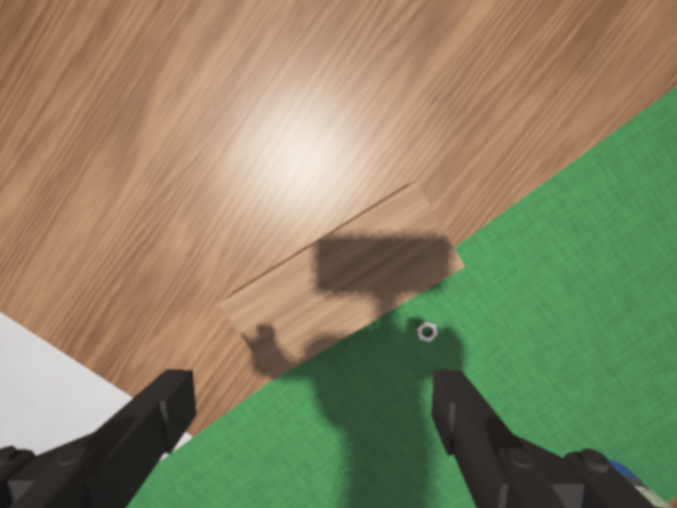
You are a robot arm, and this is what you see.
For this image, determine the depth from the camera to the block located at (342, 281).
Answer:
197 mm.
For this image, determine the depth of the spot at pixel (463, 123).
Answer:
214 mm.
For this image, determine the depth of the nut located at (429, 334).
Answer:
231 mm.
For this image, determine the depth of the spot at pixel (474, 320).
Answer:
234 mm.
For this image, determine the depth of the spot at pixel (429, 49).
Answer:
207 mm.
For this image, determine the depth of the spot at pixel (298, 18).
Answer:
204 mm.
